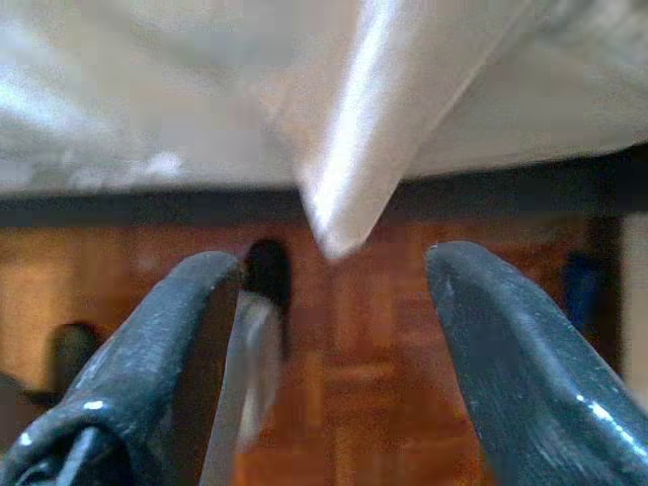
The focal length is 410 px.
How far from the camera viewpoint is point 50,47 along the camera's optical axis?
157 millimetres

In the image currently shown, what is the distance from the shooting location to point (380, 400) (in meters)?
0.708

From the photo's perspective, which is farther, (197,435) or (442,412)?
(442,412)

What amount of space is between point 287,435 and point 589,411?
2.401 feet

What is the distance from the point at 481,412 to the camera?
0.074 metres

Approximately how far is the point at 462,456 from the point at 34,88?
815mm

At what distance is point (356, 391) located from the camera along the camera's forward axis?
2.306 feet

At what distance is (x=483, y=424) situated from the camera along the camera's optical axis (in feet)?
0.239

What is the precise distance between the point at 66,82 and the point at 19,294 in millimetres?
640

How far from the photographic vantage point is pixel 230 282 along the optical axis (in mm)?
89

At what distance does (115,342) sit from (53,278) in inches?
28.62

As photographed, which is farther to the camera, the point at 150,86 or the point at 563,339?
the point at 150,86

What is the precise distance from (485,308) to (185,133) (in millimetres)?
165

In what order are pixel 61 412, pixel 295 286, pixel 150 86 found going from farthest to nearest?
1. pixel 295 286
2. pixel 150 86
3. pixel 61 412

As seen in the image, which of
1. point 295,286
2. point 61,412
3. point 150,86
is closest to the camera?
point 61,412

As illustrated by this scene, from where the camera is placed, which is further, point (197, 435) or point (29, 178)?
point (29, 178)

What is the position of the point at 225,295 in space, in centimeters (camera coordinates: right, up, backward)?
(-2.0, -1.2, -8.5)

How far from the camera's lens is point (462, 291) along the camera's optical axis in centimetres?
8.4

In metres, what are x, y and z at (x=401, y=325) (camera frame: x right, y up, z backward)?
(0.130, -0.147, -0.691)

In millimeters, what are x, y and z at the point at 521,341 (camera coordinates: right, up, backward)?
(31, -16, -63)

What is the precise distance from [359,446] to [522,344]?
742 millimetres

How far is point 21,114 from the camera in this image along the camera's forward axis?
0.183 metres

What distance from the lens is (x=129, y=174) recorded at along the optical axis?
0.710 ft
